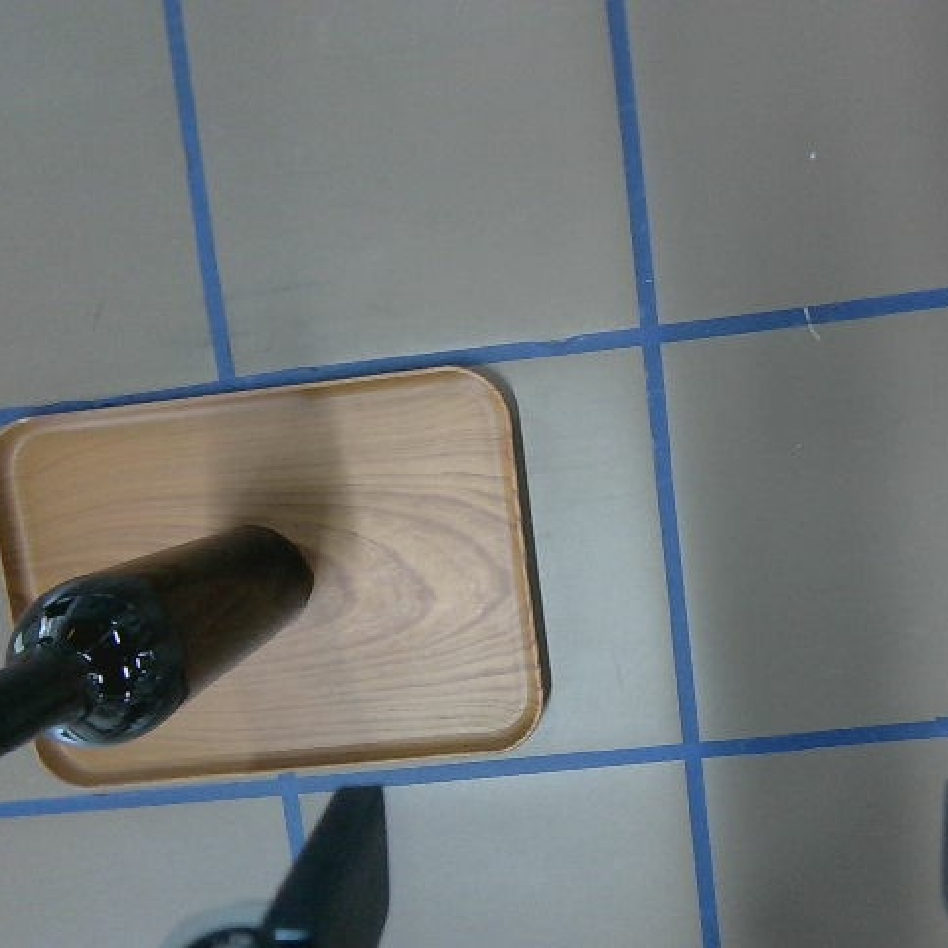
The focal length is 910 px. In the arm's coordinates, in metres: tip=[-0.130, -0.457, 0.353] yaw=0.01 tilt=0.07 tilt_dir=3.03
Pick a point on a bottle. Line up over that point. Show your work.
Bottle: at (168, 632)
Where the gripper would land: (652, 516)
Gap right in the picture ~ -0.202 m
Gap up in the picture ~ -0.028 m
Picture right, in the arm's axes = (cos(yaw), sin(yaw)) = (cos(0.01), sin(0.01)) = (1.000, 0.010)
Picture up, in the arm's axes = (-sin(yaw), cos(yaw)) = (-0.010, 1.000)
Move = gap right * picture right + gap up * picture up = -0.202 * (1.000, 0.010) + (-0.028) * (-0.010, 1.000) = (-0.202, -0.030) m
New position = tip + move = (-0.130, -0.457) + (-0.202, -0.030) = (-0.332, -0.487) m
Length of the move = sqrt((-0.202)**2 + (-0.030)**2) = 0.204 m
Lined up already (within 0.02 m)? 0.204 >= 0.02, so no
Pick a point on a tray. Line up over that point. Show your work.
Tray: at (425, 571)
Where the gripper would land: (652, 516)
Gap right in the picture ~ -0.131 m
Gap up in the picture ~ -0.033 m
Picture right, in the arm's axes = (cos(yaw), sin(yaw)) = (cos(0.01), sin(0.01)) = (1.000, 0.010)
Picture up, in the arm's axes = (-sin(yaw), cos(yaw)) = (-0.010, 1.000)
Move = gap right * picture right + gap up * picture up = -0.131 * (1.000, 0.010) + (-0.033) * (-0.010, 1.000) = (-0.131, -0.034) m
New position = tip + move = (-0.130, -0.457) + (-0.131, -0.034) = (-0.261, -0.491) m
Length of the move = sqrt((-0.131)**2 + (-0.034)**2) = 0.135 m
Lined up already (within 0.02 m)? 0.135 >= 0.02, so no
